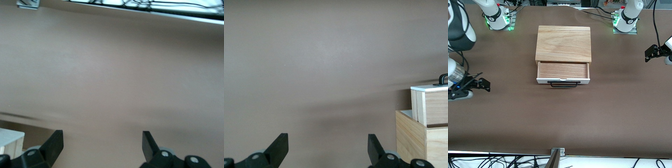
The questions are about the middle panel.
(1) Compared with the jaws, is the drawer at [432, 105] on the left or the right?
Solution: Right.
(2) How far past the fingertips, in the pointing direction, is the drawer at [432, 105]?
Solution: Approximately 11.3 in.
